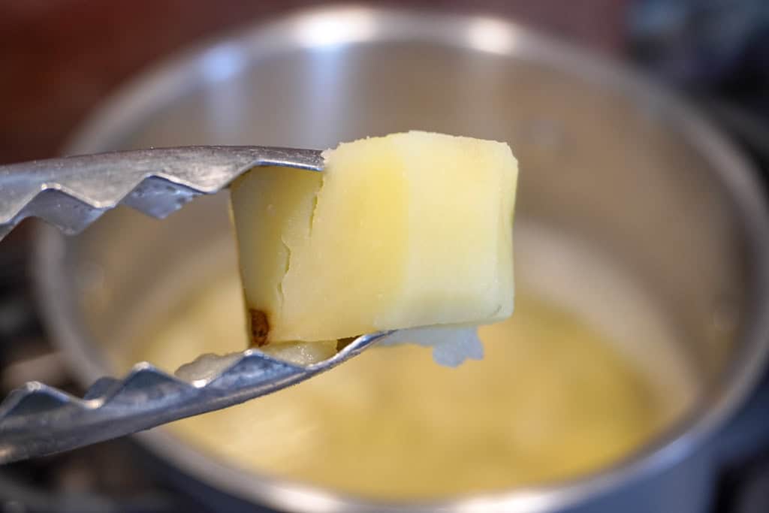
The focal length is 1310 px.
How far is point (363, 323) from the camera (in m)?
0.166
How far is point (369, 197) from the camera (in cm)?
16.7
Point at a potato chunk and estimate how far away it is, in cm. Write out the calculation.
Position in the image: (377, 237)
Edges: (241, 267), (511, 212)
Apparent size = sqrt((511 - 241)^2 + (267 - 212)^2) = 276 px
Real size ≈ 3.5 cm
Distance from the camera = focal length * real size / apparent size = 1310 * 3.5 / 276 = 16.6 cm
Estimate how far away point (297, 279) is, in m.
0.169
